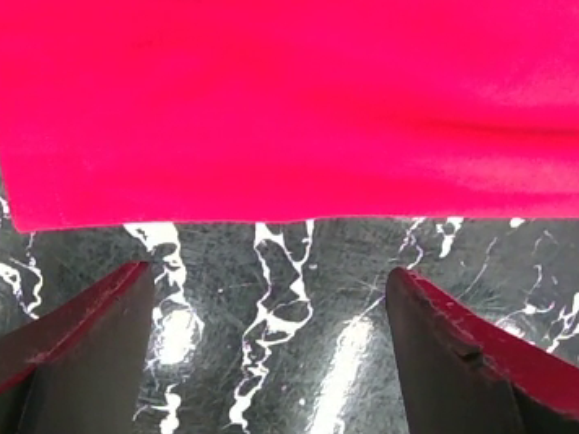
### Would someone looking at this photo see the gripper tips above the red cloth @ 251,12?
No.

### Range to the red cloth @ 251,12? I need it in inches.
7.8 inches.

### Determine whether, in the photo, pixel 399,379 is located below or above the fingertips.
Below.

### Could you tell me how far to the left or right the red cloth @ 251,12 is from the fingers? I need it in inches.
Left by 0.3 inches.

